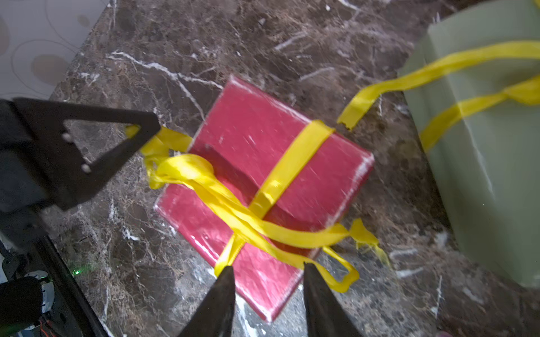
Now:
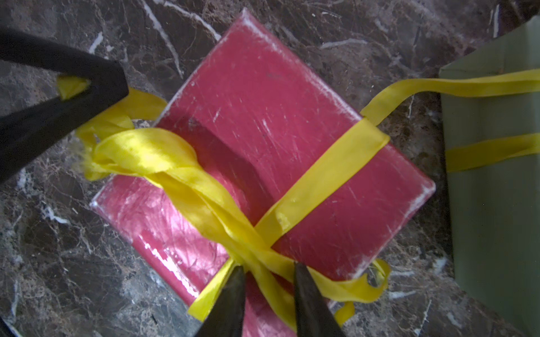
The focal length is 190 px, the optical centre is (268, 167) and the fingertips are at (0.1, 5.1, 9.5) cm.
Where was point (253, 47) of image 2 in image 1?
[238, 94]
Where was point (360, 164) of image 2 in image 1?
[313, 150]
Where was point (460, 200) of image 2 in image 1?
[438, 174]
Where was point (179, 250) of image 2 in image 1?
[205, 229]
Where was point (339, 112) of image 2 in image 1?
[295, 120]
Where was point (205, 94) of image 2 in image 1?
[213, 128]
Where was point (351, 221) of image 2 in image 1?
[315, 191]
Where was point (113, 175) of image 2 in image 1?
[166, 186]
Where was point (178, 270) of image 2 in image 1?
[206, 243]
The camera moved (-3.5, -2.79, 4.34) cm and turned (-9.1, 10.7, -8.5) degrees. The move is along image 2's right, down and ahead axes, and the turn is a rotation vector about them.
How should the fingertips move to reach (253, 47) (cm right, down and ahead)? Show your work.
Same point in image 1: (238, 94)
Lens distortion: small
Corrected for the turn = (238, 94) rotated by (9.1, -10.7, 8.5) degrees = (211, 45)
Shift in x = 211 − 253 = -42 px
Pixels from centre = 211 − 268 = -57 px
Depth = (focal length × move right − pixels from centre × move ahead) ÷ shift = (190 × (-3.5) − (-57) × 4.34) ÷ (-42) = (-665 − (-247.38)) ÷ (-42) = -417.62 ÷ (-42) = 9.9 cm
Right of the camera ≈ -0.8 cm
Down from the camera ≈ -5.8 cm
Offset = (right, down, depth) − fingertips = (-0.8, -5.8, 9.9) − (0.1, 5.1, 9.5) = (-0.9, -10.9, 0.4) cm
Between the fingers? no
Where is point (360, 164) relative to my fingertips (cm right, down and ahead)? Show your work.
Same point in image 1: (313, 150)
Lens distortion: small
Corrected for the turn = (313, 150) rotated by (9.1, -10.7, 8.5) degrees = (282, 124)
Shift in x = 282 − 360 = -78 px
Pixels from centre = 282 − 268 = 14 px
Depth = (focal length × move right − pixels from centre × move ahead) ÷ shift = (190 × (-3.5) − 14 × 4.34) ÷ (-78) = (-665 − 60.76) ÷ (-78) = -725.76 ÷ (-78) = 9.3 cm
Right of the camera = (x − centre x) × depth ÷ focal length = (360 − 268) × 9.3 ÷ 190 = 4.5 cm
Down from the camera = (y − centre y) × depth ÷ focal length = (164 − 167) × 9.3 ÷ 190 = -0.1 cm
Offset = (right, down, depth) − fingertips = (4.5, -0.1, 9.3) − (0.1, 5.1, 9.5) = (4.4, -5.2, -0.2) cm
Between the fingers? no
